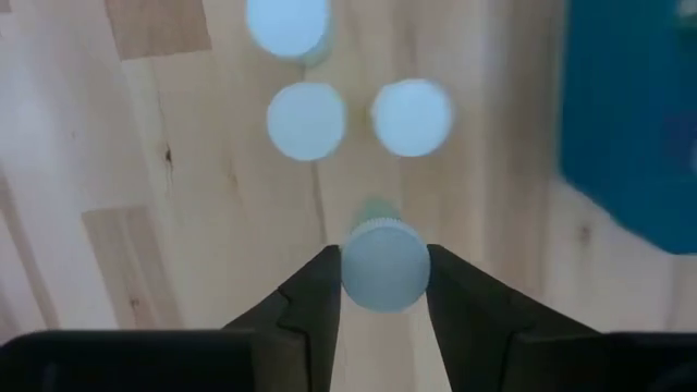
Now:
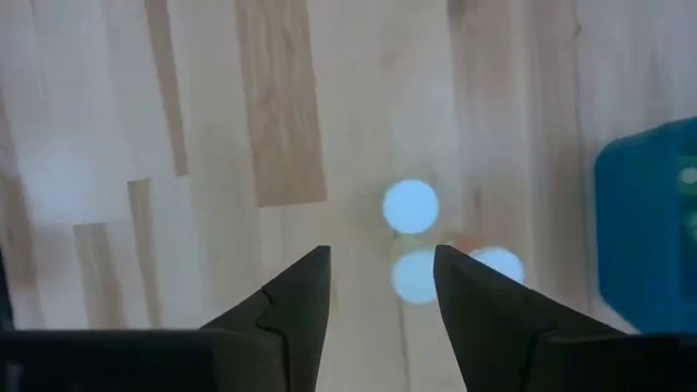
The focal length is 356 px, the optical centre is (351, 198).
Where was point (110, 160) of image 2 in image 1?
out of view
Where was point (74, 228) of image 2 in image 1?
out of view
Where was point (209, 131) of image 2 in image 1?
out of view
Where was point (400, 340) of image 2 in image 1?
[316, 231]
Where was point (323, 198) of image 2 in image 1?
[207, 47]
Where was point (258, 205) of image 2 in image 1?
[119, 58]
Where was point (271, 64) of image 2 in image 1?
out of view
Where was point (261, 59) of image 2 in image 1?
out of view
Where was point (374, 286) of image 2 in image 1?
[281, 166]
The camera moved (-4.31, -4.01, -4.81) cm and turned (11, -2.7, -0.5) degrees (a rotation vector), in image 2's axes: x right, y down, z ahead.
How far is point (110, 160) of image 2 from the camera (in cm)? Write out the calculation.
In image 1: out of view, so can't triangulate
Estimated depth ≈ 23.8 cm
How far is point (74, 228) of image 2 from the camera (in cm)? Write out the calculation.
In image 1: out of view, so can't triangulate
Estimated depth ≈ 24.2 cm
